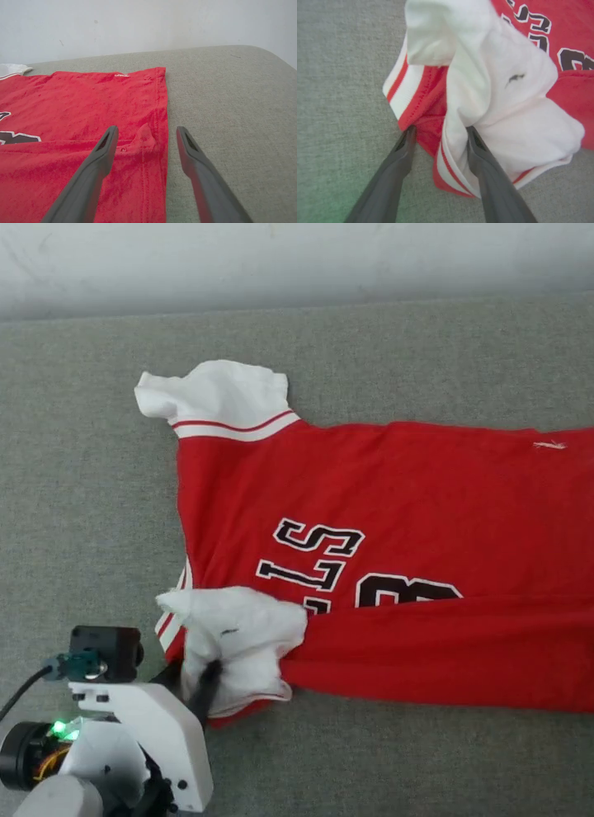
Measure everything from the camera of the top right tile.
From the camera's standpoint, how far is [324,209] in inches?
3.06

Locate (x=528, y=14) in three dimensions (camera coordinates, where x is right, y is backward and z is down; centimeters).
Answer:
(8.0, -14.2, -9.3)

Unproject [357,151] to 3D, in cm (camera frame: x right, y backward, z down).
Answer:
(-4.8, -8.4, 2.2)

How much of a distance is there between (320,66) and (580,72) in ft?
0.68

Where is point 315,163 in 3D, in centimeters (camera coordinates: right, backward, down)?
(-6.8, -7.8, 2.7)

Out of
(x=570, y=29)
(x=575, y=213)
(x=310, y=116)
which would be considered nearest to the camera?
(x=310, y=116)

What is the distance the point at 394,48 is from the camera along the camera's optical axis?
98mm

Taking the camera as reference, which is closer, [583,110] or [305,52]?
[305,52]

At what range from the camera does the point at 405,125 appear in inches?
3.58

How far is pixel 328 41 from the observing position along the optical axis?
88 mm

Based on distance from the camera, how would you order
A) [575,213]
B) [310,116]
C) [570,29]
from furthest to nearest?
[570,29] → [575,213] → [310,116]

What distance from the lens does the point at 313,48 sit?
3.34 inches

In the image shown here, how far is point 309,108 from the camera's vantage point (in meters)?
0.08

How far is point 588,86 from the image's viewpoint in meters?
0.14

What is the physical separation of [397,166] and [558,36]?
18.9 cm

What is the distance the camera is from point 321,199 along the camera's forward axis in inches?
3.06

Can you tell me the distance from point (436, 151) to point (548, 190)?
3.95 inches

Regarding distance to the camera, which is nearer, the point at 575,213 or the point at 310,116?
the point at 310,116

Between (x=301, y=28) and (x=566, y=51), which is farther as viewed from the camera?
(x=566, y=51)

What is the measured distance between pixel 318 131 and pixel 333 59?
0.136 feet

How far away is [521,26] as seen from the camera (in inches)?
5.28
